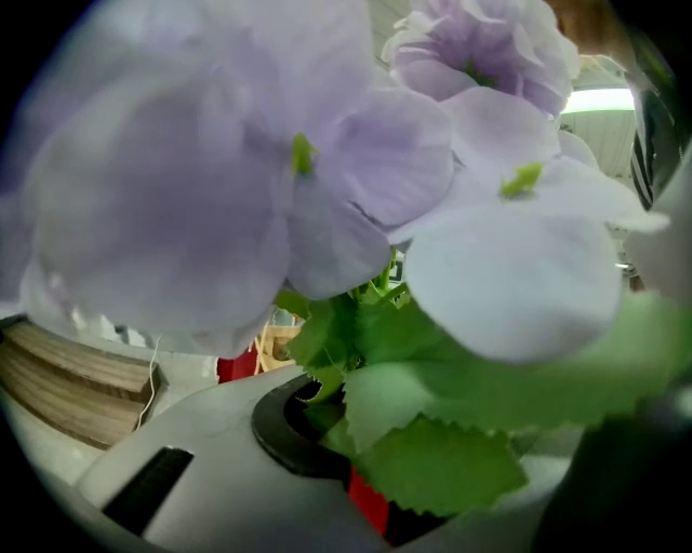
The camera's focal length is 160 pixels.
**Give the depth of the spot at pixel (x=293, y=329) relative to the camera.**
548 mm

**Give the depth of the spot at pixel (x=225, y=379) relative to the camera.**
450 mm

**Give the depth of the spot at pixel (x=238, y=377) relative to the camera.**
301 mm

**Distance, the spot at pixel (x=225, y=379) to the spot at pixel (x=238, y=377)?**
280 mm

